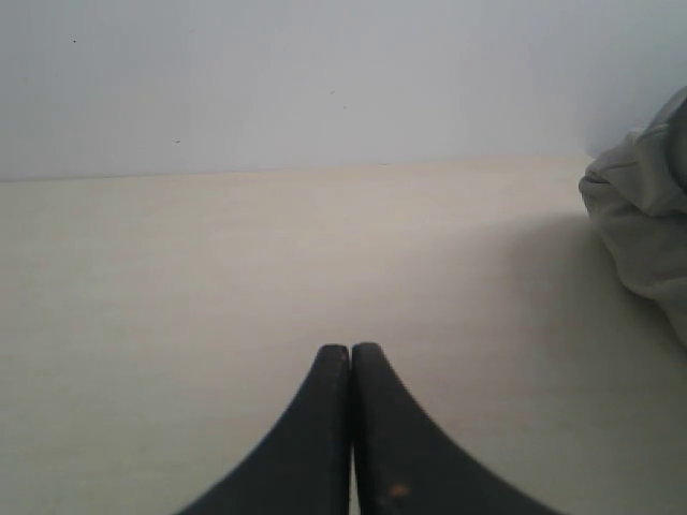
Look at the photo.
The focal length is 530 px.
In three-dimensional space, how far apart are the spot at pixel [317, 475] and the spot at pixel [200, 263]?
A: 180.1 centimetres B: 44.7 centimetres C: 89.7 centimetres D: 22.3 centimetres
B
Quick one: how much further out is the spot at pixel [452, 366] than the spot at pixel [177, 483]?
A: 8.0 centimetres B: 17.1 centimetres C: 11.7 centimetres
A
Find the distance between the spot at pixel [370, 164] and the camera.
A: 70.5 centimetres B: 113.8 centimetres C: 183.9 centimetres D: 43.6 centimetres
A
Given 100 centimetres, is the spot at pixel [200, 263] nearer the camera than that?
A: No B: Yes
B
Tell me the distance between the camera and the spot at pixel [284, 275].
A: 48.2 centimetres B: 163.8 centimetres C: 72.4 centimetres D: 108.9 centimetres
A
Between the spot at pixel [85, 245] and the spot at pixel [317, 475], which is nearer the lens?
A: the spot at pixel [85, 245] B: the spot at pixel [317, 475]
B
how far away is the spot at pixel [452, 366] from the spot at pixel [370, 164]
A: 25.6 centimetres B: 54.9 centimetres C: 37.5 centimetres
C
